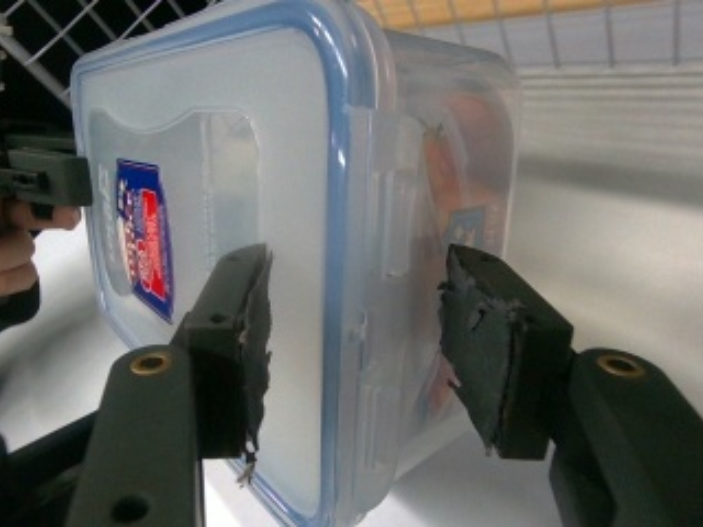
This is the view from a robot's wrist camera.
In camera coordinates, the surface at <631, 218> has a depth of 7.2 inches.
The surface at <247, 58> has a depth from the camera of 3.7 inches.
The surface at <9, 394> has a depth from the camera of 13.2 inches.
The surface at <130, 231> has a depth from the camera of 7.7 inches.
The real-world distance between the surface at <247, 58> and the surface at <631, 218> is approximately 6.1 inches.
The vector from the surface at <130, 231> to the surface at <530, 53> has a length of 9.1 inches.
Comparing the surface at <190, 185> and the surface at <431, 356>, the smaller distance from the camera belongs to the surface at <431, 356>.
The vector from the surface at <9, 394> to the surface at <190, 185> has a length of 12.0 inches.
